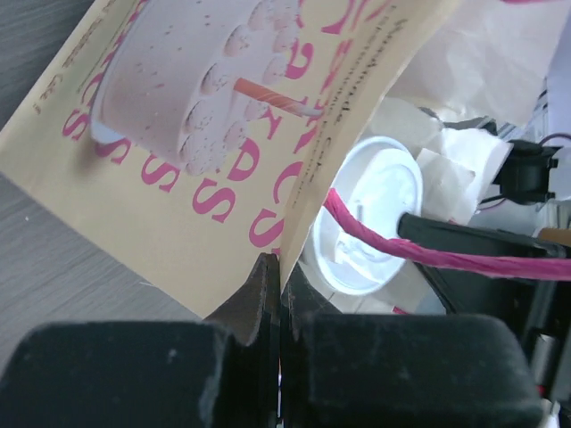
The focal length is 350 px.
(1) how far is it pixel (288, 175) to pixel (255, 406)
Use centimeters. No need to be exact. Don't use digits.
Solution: Eleven centimetres.
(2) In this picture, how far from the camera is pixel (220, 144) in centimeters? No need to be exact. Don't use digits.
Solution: Eighteen centimetres.
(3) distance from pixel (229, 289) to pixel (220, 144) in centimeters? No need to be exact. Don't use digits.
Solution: Seven centimetres.
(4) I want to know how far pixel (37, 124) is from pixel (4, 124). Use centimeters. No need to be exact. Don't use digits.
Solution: Five centimetres.
